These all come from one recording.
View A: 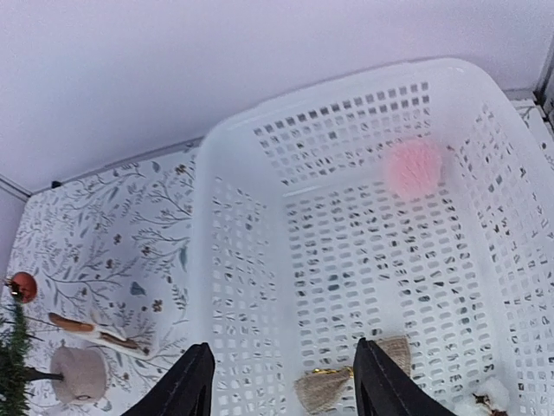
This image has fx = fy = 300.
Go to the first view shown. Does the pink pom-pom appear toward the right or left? right
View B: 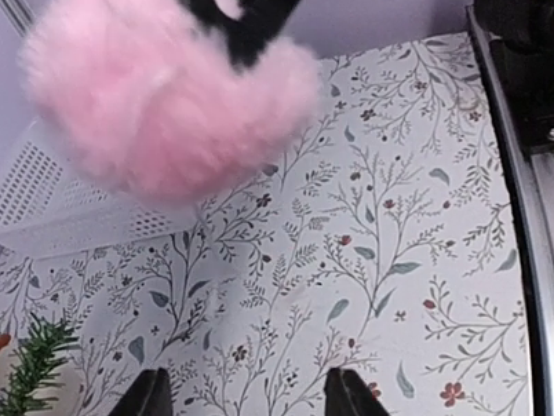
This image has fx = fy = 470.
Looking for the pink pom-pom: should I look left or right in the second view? left
